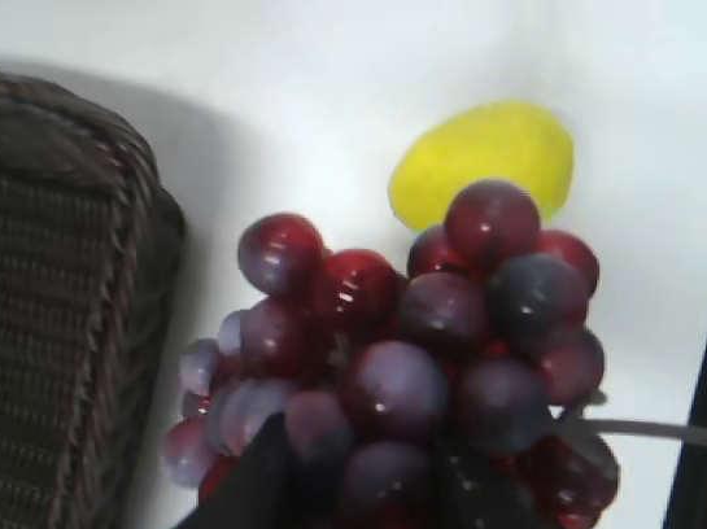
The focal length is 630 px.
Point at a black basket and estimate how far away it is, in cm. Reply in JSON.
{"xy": [20, 339], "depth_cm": 38.5}
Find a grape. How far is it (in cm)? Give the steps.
Location: (396, 377)
Endpoints: (355, 364), (438, 422)
Span in pixels = sqrt((438 - 355)^2 + (422 - 364)^2) = 101 px
Real span ≈ 1.7 cm
Distance = focal length * real span / span in pixels = 630 * 1.7 / 101 = 10.6 cm
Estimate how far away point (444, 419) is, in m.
0.11
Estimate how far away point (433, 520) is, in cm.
10.0
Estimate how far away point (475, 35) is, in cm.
33.9
